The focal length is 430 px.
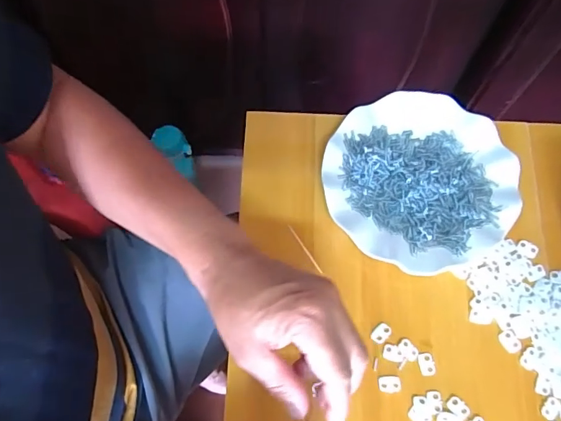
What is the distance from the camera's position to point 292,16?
2.156 ft

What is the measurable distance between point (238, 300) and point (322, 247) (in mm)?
163

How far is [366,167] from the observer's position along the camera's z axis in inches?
17.21

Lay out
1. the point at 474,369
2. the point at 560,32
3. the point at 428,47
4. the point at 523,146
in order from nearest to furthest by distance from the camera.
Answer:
1. the point at 474,369
2. the point at 523,146
3. the point at 560,32
4. the point at 428,47

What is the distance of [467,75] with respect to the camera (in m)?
0.726

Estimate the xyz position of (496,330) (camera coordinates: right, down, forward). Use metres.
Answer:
(0.197, 0.112, 0.395)

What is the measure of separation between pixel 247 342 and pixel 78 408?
154 millimetres

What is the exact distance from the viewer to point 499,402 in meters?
0.371

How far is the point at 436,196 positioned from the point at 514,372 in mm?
176

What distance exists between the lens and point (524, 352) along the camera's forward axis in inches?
15.24

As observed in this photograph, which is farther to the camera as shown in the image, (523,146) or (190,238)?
(523,146)

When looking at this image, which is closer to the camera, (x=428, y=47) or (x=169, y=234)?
(x=169, y=234)

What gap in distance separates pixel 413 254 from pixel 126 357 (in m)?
0.306

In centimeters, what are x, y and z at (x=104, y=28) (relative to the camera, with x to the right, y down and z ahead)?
(-24.7, -24.7, 62.4)

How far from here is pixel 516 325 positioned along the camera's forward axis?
15.59 inches

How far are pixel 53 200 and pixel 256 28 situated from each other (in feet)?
1.300

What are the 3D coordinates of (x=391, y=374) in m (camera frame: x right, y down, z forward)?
(0.098, 0.148, 0.375)

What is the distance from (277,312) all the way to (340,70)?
544 millimetres

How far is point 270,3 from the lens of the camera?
64.3cm

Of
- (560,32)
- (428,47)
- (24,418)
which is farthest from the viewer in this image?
(428,47)

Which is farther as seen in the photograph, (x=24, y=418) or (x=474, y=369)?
(x=474, y=369)

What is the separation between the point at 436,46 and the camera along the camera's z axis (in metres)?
0.712

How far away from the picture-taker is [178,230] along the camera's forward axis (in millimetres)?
313
